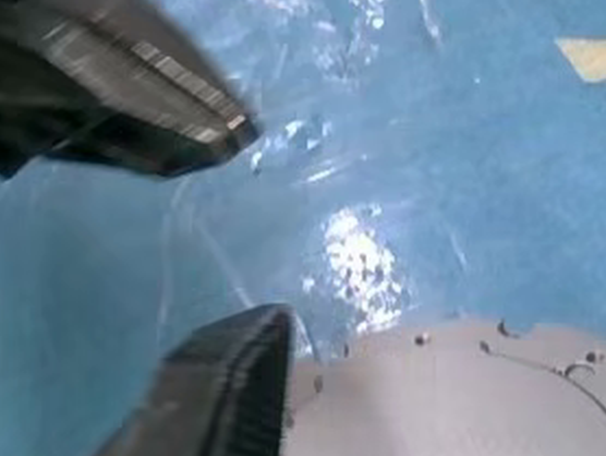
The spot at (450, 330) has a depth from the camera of 148 mm.
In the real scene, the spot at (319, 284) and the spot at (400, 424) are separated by 116 mm, point to point.
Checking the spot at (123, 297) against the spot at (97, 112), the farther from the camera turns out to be the spot at (123, 297).
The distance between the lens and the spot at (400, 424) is 125 mm.
